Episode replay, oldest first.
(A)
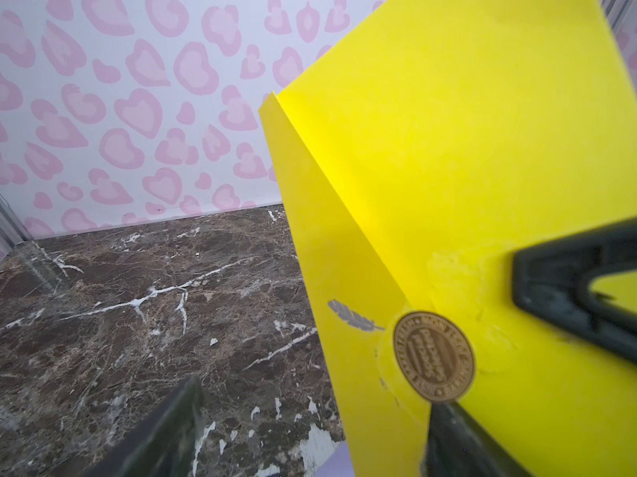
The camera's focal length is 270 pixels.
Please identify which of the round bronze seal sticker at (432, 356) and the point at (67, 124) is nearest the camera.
That's the round bronze seal sticker at (432, 356).
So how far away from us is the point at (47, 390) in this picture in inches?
The depth is 11.4 inches.
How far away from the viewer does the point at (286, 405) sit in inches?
Close to 11.5 inches.
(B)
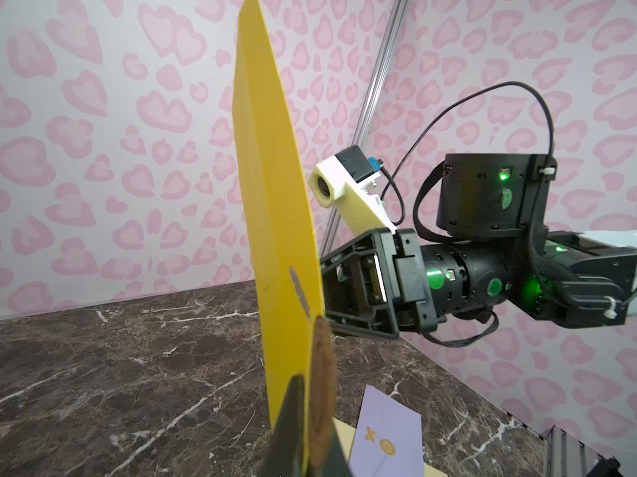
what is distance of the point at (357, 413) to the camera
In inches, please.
About 18.8 inches from the camera.
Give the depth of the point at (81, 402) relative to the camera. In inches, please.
Its depth is about 13.4 inches.
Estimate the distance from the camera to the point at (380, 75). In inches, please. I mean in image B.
Around 32.8 inches.
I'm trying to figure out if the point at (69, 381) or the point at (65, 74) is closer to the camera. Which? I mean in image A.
The point at (69, 381) is nearer the lens.
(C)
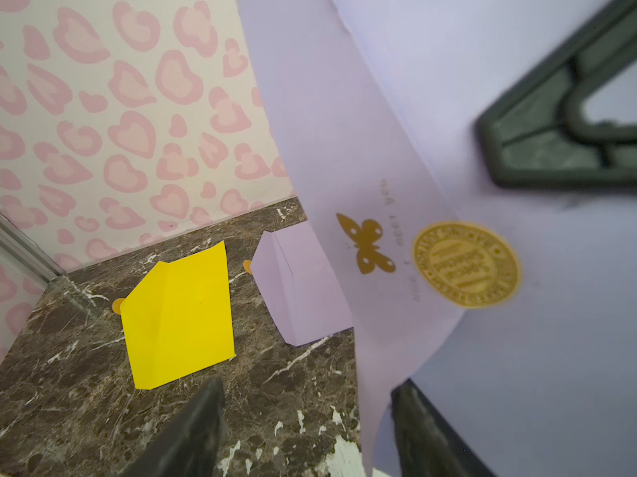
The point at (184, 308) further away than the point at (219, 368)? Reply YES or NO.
YES.
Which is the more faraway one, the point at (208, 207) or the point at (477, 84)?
The point at (208, 207) is further away.
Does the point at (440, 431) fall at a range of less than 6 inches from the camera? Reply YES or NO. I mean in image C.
YES.
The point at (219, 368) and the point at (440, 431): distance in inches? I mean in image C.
It's about 12.8 inches.
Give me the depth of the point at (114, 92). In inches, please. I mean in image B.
About 17.1 inches.
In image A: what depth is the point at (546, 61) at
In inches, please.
Roughly 2.5 inches from the viewpoint.
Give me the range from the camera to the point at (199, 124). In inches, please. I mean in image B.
Close to 21.7 inches.
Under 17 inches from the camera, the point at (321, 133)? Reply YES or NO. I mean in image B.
NO.
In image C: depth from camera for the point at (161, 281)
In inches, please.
About 17.5 inches.
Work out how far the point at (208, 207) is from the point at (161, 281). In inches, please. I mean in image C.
It's about 7.0 inches.
